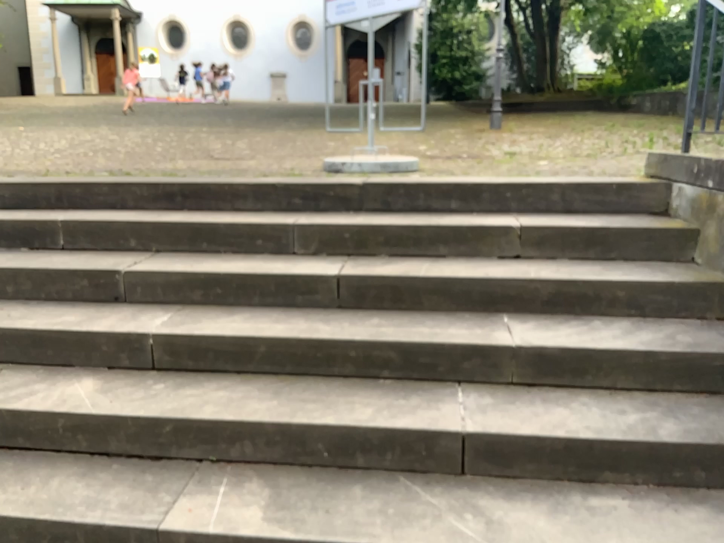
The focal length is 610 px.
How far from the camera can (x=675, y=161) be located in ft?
9.13

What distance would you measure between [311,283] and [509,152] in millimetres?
2260

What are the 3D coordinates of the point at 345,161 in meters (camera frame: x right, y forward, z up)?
(-0.06, 3.33, 0.61)

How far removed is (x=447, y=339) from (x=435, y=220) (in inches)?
28.7

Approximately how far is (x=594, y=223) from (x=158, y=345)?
185 centimetres

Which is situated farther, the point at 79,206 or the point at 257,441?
the point at 79,206

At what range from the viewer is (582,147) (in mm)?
4320

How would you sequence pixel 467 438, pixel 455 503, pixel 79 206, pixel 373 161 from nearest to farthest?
1. pixel 455 503
2. pixel 467 438
3. pixel 79 206
4. pixel 373 161

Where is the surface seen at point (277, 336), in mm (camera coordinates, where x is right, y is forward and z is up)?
(-287, 2209, -236)

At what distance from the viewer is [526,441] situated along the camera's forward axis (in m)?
1.81

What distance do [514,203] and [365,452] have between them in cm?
141

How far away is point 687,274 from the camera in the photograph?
2.38 meters

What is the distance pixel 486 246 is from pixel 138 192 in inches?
69.3

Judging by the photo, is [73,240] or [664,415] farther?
[73,240]

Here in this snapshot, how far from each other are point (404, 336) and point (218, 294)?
843 millimetres

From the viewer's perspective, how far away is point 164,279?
2.55 metres

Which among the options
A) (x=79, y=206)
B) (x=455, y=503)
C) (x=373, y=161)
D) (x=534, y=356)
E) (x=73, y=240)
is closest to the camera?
(x=455, y=503)

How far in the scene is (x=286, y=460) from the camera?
1.89 metres

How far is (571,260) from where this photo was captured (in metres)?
2.45

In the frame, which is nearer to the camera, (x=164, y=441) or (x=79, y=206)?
(x=164, y=441)

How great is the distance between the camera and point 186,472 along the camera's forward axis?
186cm

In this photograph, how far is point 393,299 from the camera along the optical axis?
246 cm

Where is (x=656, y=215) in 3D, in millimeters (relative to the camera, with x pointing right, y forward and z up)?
(1312, 2650, 249)
